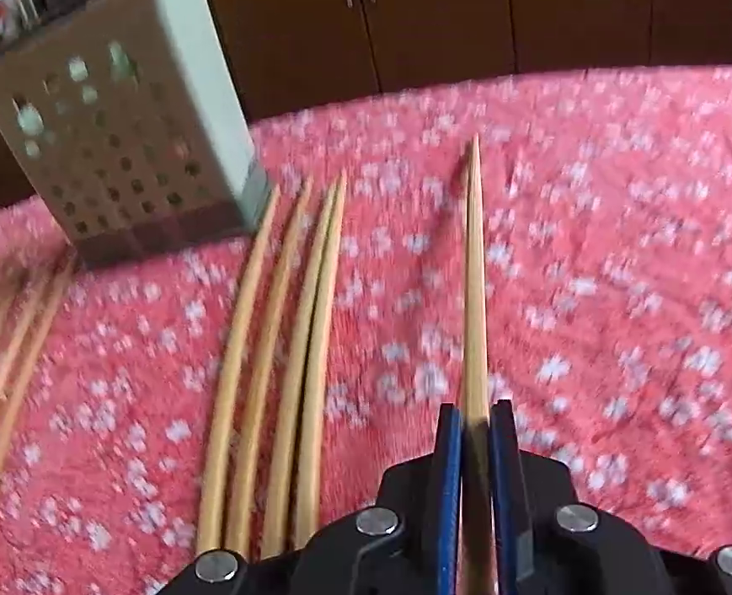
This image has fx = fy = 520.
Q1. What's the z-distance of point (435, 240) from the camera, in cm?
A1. about 23.8 centimeters

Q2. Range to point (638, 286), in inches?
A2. about 7.5 inches

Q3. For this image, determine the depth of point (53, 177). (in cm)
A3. about 25.2 centimeters

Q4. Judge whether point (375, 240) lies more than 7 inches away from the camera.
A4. yes

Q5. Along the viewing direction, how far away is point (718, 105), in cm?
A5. about 27.6 centimeters

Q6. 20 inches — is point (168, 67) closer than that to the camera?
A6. yes

